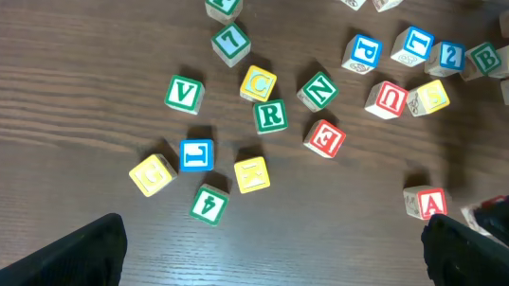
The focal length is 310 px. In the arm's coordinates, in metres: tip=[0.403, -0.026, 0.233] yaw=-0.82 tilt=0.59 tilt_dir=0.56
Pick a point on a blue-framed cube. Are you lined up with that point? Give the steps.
Blue-framed cube: at (195, 148)
Going straight down, the gripper lands at: (243, 184)
Gap right in the image: about -0.047 m
Gap up in the image: about 0.034 m
Image right, in the arm's axes = (cos(yaw), sin(yaw)) = (cos(-0.82), sin(-0.82)) = (0.682, -0.731)
Image up, in the arm's axes = (-sin(yaw), cos(yaw)) = (0.731, 0.682)
Move = gap right * image right + gap up * image up = -0.047 * (0.682, -0.731) + 0.034 * (0.731, 0.682) = (-0.007, 0.058) m
Goal = tip + move = (0.403, -0.026) + (-0.007, 0.058) = (0.396, 0.032) m
Length of the move = sqrt((-0.007)^2 + 0.058^2) = 0.058 m
Lined up (within 0.02 m)? 0.058 >= 0.02, so no
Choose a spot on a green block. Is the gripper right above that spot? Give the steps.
Green block: at (268, 110)
Going straight down, the gripper lands at: (243, 184)
Gap right in the image: about 0.024 m
Gap up in the image: about 0.074 m
Image right, in the arm's axes = (cos(yaw), sin(yaw)) = (cos(-0.82), sin(-0.82)) = (0.682, -0.731)
Image up, in the arm's axes = (-sin(yaw), cos(yaw)) = (0.731, 0.682)
Move = gap right * image right + gap up * image up = 0.024 * (0.682, -0.731) + 0.074 * (0.731, 0.682) = (0.070, 0.033) m
Goal = tip + move = (0.403, -0.026) + (0.070, 0.033) = (0.473, 0.007) m
Length of the move = sqrt(0.070^2 + 0.033^2) = 0.077 m
Lined up (within 0.02 m)? 0.077 >= 0.02, so no
